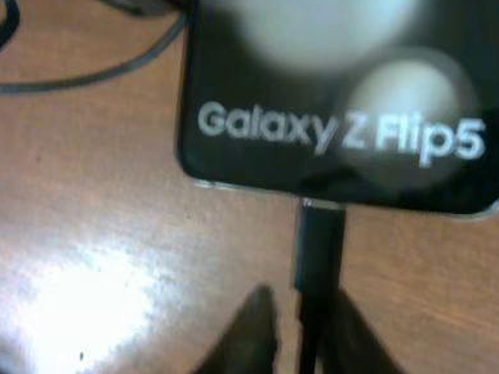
To get my fingers lined up with the phone, which way and how far do I move sideways in centimeters?
0.9 centimetres to the right
What distance is the phone from the camera at in centimeters?
7.5 centimetres
